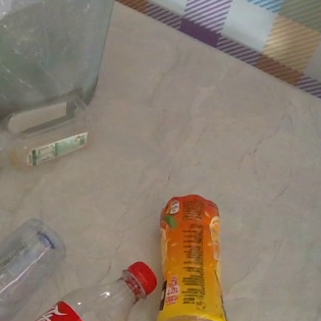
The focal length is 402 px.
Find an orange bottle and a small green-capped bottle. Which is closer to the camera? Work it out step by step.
Orange bottle: pixel (190, 266), depth ≈ 36.3 cm
Small green-capped bottle: pixel (22, 153), depth ≈ 46.0 cm
Comparison: 36.3 < 46.0
Answer: orange bottle
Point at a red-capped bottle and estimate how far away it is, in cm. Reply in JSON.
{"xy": [89, 310], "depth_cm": 32.5}
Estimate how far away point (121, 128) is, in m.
0.557
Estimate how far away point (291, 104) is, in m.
0.659
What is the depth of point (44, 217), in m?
0.439
